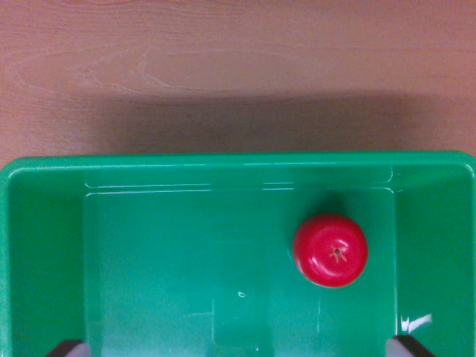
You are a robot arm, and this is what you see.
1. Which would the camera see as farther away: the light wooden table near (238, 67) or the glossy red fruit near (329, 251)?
light wooden table
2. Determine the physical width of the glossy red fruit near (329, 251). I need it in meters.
0.072
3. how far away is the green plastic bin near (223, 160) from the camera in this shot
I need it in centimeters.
37.6
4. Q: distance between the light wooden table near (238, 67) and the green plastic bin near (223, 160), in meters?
0.169
